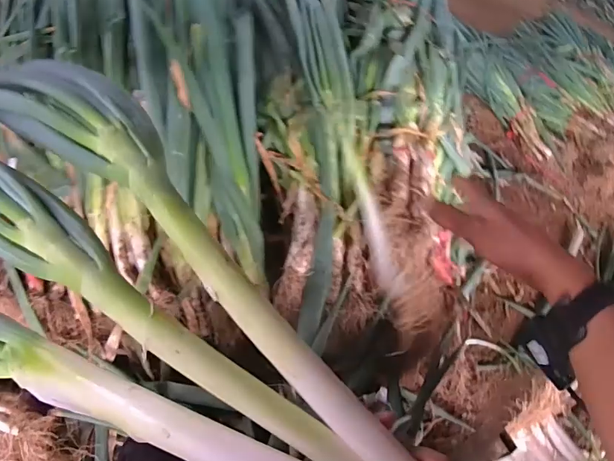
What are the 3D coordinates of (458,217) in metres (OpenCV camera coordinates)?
(0.132, -0.014, 0.385)

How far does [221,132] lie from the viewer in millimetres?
777

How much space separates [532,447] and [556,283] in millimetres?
572

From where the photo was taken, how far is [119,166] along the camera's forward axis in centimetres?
29.5

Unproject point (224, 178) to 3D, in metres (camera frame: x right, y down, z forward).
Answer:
(-0.142, -0.091, 0.787)

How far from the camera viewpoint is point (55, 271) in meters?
0.26

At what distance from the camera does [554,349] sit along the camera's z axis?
332mm

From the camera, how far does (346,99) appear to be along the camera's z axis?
0.81m

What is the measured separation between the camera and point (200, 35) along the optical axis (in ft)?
2.37

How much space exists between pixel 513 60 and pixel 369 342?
1962mm

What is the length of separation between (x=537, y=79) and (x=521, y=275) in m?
1.96

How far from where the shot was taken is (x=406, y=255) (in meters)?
0.80

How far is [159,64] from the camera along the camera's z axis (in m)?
0.73

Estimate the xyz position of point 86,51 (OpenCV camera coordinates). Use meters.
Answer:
(-0.419, -0.363, 0.768)

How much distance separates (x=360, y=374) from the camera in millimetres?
764
